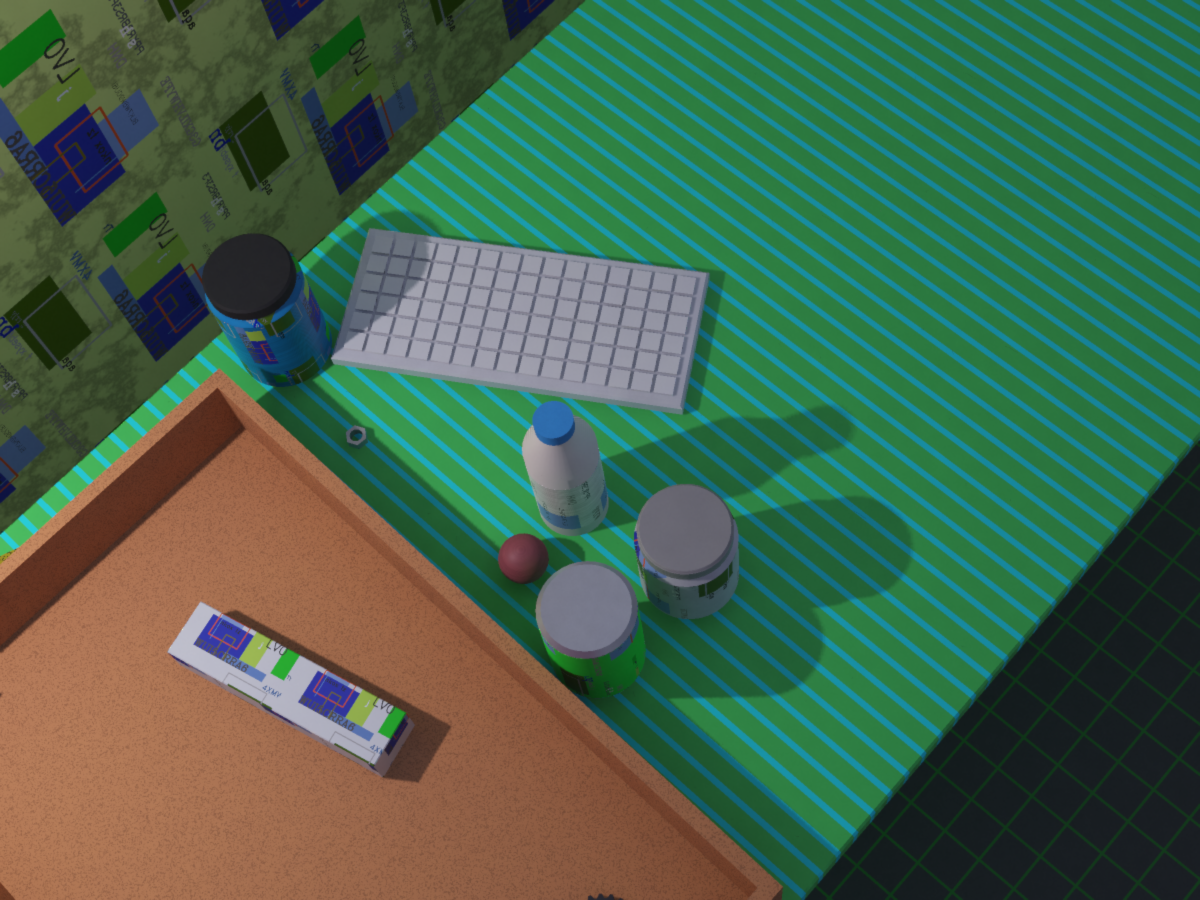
Depth reading at the jar @ column 266, row 309 in centimeters? No need to be exact. -> 133cm
Quick one: depth of the bottle @ column 565, row 470 in centimeters? No need to be exact. -> 126cm
From the camera, how far is the nut @ column 359, row 442 in centimeters? No need to be exact. -> 141cm
How far away does the keyboard @ column 523, row 320 sit from the point where this was shot in centimeters? No need to be exact. -> 143cm
Tell me the distance from the viewpoint to the spot at pixel column 521, row 379. Give it in centimeters. No need to be exact. -> 141cm
distance camera the spot at pixel column 158, row 754
Give it in centimeters. No need to be exact. -> 131cm
How far is the nut @ column 359, row 442 to the jar @ column 266, row 309 in centimeters? No need to be exact. -> 14cm
